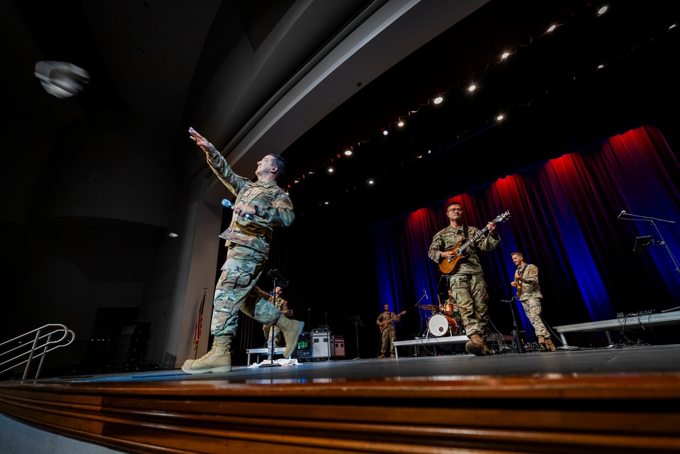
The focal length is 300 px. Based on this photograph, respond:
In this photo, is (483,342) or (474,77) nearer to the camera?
(483,342)

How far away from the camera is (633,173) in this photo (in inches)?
282

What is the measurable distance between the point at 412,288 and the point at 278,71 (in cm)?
800

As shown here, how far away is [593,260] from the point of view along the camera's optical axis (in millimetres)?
7395

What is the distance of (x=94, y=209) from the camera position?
27.4ft

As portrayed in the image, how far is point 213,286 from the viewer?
26.2ft

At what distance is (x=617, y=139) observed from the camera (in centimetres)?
753

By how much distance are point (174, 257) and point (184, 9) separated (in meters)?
6.18

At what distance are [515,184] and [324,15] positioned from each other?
24.0 ft

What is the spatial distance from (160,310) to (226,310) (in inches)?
311

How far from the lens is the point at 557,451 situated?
0.34 metres

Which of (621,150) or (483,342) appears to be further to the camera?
(621,150)

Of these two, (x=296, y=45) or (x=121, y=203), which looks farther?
(x=121, y=203)

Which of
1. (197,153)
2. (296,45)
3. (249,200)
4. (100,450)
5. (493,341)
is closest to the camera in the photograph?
(100,450)

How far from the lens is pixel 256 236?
253 cm

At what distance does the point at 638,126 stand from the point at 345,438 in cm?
1020

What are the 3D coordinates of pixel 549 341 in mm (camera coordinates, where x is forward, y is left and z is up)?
(6281, -4373, -2389)

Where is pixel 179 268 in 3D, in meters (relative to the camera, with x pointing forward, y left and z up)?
(8.15, 4.34, -1.13)

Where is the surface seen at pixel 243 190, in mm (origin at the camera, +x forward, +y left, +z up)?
(2883, 930, 352)

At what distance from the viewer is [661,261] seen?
6.44 metres

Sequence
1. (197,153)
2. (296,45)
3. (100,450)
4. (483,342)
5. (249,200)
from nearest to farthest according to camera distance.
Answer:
(100,450), (249,200), (483,342), (296,45), (197,153)

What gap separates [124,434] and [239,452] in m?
0.48

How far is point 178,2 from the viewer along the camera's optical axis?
6.33 meters
